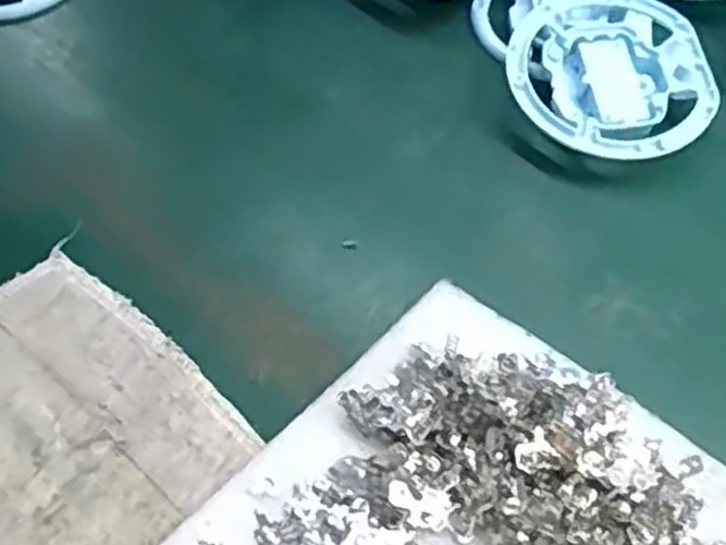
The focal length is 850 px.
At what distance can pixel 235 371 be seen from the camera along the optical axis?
14.36 inches

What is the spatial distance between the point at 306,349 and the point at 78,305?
0.353 feet

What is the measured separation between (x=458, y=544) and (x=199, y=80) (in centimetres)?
30.5

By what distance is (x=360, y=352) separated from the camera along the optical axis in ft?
1.192

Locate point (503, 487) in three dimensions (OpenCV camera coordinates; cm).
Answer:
(5.2, 7.9, 31.3)

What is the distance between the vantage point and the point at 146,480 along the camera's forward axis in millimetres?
335

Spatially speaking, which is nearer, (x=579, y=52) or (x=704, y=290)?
(x=704, y=290)

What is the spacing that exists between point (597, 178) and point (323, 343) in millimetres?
172

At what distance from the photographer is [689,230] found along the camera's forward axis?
0.416 metres

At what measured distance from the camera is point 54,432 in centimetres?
34.6

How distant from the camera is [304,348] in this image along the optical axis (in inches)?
14.50

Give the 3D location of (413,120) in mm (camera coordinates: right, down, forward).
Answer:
(26, -80, 453)

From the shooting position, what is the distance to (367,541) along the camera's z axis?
1.013ft

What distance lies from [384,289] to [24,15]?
30.5 centimetres

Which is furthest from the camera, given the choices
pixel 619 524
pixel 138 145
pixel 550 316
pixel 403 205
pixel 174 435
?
pixel 138 145

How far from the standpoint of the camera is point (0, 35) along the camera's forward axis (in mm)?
513

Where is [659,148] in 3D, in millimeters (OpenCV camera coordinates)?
(144, -60, 419)

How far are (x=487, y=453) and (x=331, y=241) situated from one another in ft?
0.446

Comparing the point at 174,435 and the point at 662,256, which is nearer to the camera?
the point at 174,435

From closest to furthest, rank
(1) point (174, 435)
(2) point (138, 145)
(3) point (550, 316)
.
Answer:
(1) point (174, 435) < (3) point (550, 316) < (2) point (138, 145)

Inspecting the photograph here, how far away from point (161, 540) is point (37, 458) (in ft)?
0.217

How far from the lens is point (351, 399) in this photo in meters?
0.344
